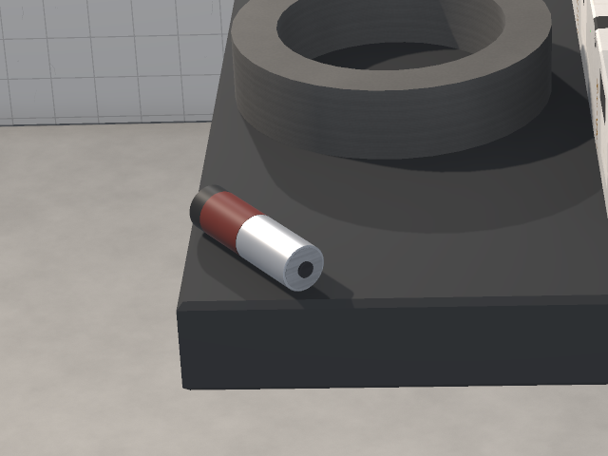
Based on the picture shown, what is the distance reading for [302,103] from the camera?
2.548 ft

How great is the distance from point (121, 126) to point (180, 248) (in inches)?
11.87

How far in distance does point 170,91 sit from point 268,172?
1966mm

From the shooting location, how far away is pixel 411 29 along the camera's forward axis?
0.853 meters

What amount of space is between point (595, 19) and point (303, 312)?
14.7cm

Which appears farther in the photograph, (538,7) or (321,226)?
(538,7)

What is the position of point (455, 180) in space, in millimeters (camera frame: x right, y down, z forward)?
(47, -15, 761)

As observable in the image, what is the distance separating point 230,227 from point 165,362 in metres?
1.587

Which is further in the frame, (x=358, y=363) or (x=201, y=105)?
(x=201, y=105)

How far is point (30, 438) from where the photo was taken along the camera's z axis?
2.191 m

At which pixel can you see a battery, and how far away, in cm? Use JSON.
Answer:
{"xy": [256, 237], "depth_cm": 70.8}

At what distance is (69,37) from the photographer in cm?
270.3

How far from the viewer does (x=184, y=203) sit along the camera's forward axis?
8.455 ft

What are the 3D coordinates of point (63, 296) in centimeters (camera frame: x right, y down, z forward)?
(-23.7, 6.8, 241.4)

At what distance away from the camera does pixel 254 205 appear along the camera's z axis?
0.752 metres

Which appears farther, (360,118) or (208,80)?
(208,80)

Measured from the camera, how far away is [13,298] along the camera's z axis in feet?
7.925

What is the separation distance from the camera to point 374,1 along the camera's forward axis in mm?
848
